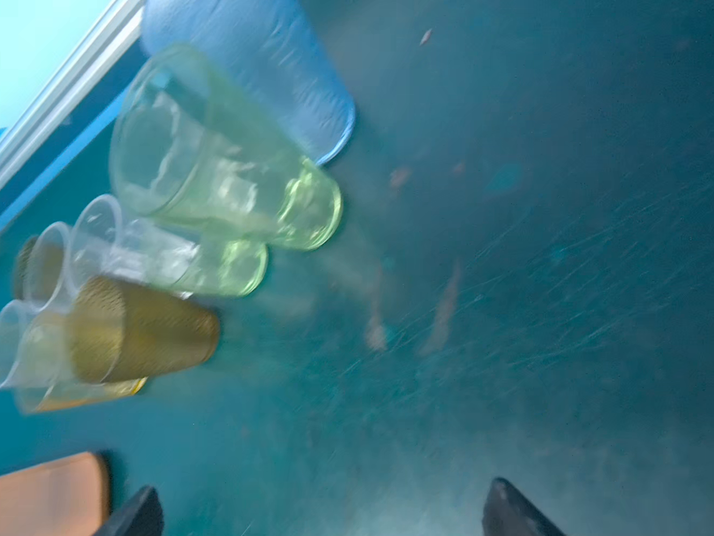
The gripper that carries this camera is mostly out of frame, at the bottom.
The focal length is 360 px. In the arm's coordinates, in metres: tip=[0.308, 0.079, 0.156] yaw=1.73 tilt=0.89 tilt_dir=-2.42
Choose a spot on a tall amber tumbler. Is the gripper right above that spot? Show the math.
Tall amber tumbler: at (140, 332)
Going straight down, the gripper lands at: (445, 444)
Gap right in the image ≈ -0.181 m
Gap up in the image ≈ 0.067 m
Image right, in the arm's axes = (cos(yaw), sin(yaw)) = (cos(1.73), sin(1.73)) = (-0.159, 0.987)
Image up, in the arm's axes = (-sin(yaw), cos(yaw)) = (-0.987, -0.159)
Move = gap right · image right + gap up · image up = -0.181 · (-0.159, 0.987) + 0.067 · (-0.987, -0.159) = (-0.037, -0.189) m
New position = tip + move = (0.308, 0.079) + (-0.037, -0.189) = (0.271, -0.110) m
Distance to move = √((-0.037)² + (-0.189)²) = 0.193 m
Lined up (within 0.02 m)? 0.193 ≥ 0.02, so no
